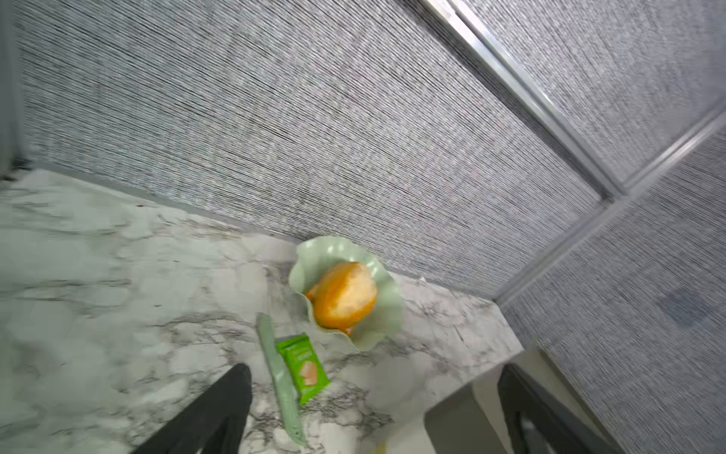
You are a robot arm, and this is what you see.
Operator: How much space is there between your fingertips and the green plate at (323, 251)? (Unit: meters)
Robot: 0.411 m.
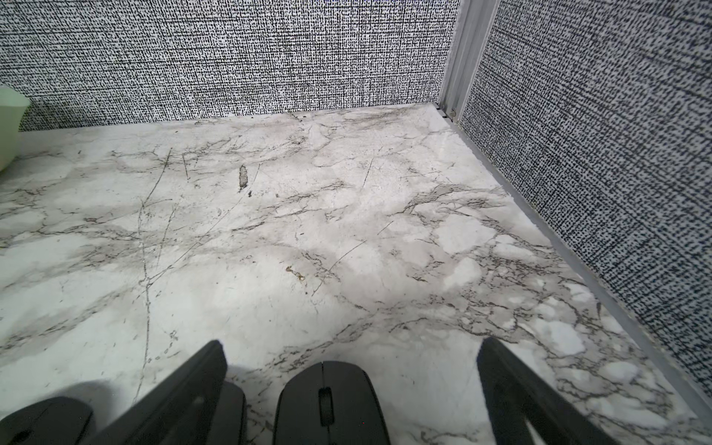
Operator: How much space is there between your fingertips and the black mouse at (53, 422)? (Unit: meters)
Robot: 0.167 m.
